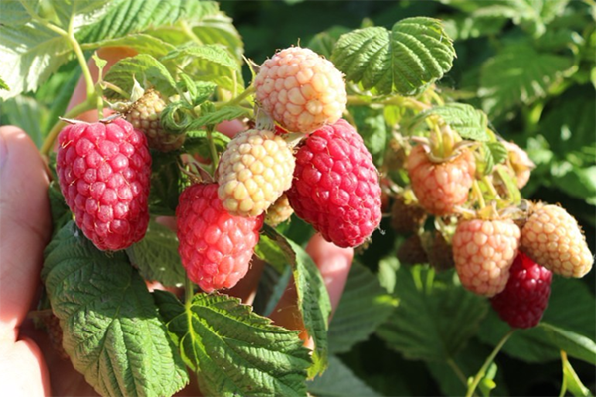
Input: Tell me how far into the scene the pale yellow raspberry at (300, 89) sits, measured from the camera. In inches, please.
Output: 9.0 inches
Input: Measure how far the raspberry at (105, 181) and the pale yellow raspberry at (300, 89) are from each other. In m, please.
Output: 0.047 metres
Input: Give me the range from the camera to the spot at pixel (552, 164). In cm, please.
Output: 35.9 centimetres
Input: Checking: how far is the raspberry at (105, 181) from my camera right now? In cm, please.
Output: 23.8 centimetres
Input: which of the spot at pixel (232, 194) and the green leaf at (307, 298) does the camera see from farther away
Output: the green leaf at (307, 298)
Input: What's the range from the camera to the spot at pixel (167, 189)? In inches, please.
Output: 10.5 inches
